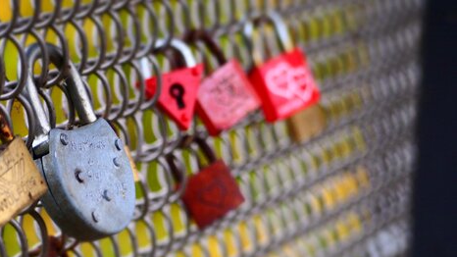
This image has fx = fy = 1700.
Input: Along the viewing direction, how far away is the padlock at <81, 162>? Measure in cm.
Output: That's 79.3 cm.
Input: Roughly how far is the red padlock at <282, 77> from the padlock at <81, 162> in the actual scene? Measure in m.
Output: 0.282 m or so.
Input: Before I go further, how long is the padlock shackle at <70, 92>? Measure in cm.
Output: I'd put the padlock shackle at <70, 92> at 4.9 cm.
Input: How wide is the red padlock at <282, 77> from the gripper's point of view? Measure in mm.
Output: Best guess: 37 mm.
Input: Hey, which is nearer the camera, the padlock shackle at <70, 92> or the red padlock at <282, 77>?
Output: The padlock shackle is closest.
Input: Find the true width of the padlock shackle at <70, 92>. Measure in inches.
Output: I'd say 1.1 in.
